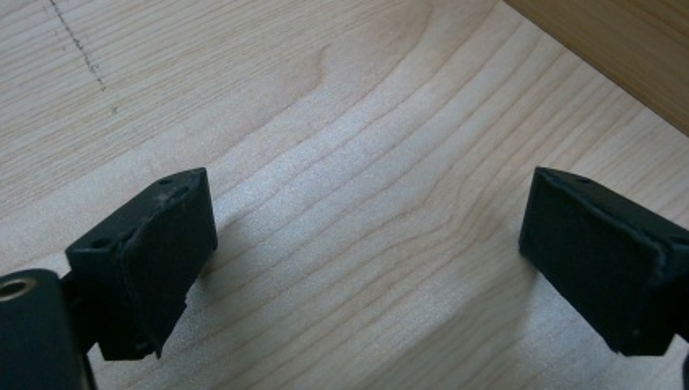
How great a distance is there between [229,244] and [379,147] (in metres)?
0.053

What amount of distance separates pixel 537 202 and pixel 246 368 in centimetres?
7.9

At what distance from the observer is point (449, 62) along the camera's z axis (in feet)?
0.408

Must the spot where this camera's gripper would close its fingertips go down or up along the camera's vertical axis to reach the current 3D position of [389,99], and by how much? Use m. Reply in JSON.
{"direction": "up", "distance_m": 0.034}

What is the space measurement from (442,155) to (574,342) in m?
0.061

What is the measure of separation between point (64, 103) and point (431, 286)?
0.130m

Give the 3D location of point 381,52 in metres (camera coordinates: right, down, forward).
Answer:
(0.013, -0.051, 0.126)

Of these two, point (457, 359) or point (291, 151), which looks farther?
point (291, 151)

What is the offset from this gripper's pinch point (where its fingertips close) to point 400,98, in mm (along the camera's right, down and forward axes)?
(9, -34, 7)

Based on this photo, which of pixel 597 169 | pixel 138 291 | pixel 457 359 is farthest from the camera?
pixel 597 169

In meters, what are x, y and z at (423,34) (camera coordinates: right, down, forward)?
(0.029, -0.059, 0.130)

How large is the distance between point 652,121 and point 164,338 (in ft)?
0.504

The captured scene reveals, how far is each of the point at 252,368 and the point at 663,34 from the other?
0.147 meters

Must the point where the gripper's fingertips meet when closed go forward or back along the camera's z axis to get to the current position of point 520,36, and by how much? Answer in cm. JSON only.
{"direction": "forward", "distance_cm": 1.8}

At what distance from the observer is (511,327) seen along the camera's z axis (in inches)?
3.53

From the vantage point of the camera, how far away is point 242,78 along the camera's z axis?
121mm

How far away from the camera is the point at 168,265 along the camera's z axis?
0.230 feet

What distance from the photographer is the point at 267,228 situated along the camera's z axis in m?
0.100

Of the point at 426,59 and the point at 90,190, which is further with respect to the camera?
the point at 426,59

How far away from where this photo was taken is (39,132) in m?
0.111

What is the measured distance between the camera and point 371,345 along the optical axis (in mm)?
88

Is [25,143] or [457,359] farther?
[25,143]

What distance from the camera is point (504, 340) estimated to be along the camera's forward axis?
0.088 m

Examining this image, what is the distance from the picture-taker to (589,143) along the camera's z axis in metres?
0.112

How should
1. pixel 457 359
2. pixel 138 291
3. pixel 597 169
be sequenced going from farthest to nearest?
pixel 597 169 > pixel 457 359 > pixel 138 291

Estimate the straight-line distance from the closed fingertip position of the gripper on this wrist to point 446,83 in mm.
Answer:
48

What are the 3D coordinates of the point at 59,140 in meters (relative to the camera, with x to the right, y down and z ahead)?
(-0.090, -0.017, 0.110)
